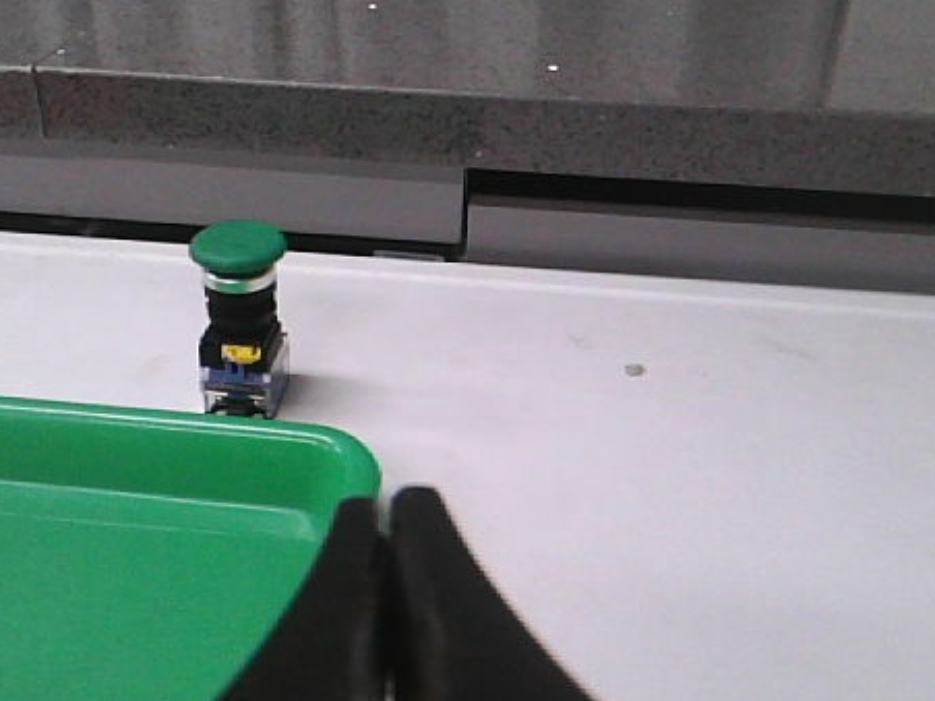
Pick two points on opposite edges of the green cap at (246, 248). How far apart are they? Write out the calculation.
Actual size ≈ 3.6 cm
Endpoints: (191, 248), (284, 248)
Size in the image = 284 − 191 = 93 px
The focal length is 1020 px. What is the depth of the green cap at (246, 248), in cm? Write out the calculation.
Depth = focal length × actual size ÷ size in the image = 1020 × 3.6 ÷ 93 = 39.5 cm
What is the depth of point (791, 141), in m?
0.49
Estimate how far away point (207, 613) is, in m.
0.33
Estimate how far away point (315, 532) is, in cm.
36.7
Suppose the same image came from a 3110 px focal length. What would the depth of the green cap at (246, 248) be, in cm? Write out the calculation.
Depth = focal length × actual size ÷ size in the image = 3110 × 3.6 ÷ 93 = 120.4 cm
